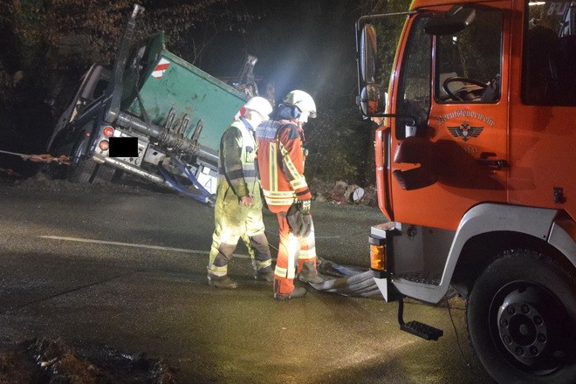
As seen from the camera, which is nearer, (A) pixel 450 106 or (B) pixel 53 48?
(A) pixel 450 106

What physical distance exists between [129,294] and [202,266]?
1169mm

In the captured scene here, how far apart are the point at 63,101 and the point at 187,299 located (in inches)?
448

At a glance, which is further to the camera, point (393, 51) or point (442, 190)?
point (393, 51)

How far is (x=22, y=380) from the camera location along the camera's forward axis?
15.9 ft

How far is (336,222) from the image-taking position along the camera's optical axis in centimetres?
1077

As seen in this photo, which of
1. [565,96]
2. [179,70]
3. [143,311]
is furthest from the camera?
[179,70]

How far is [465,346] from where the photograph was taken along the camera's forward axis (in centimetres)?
569

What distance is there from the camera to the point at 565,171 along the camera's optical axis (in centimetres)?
428

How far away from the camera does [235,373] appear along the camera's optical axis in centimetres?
526

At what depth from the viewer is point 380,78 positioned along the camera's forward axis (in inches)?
525

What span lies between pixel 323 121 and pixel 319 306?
26.9ft

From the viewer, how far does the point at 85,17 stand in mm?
17676

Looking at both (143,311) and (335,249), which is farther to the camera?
(335,249)

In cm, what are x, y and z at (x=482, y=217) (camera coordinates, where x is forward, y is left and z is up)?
(462, -107, -14)

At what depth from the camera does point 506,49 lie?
180 inches

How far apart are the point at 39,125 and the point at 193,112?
739 centimetres

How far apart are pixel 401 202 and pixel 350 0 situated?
1125cm

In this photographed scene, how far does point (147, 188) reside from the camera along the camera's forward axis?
1348 cm

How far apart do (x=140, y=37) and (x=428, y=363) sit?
13196 mm

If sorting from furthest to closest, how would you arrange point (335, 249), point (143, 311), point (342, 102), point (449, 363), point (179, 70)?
point (342, 102) → point (179, 70) → point (335, 249) → point (143, 311) → point (449, 363)

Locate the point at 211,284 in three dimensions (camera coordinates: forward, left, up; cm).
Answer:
(738, 66, -79)

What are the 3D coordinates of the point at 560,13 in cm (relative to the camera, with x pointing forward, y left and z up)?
(438, -143, 94)
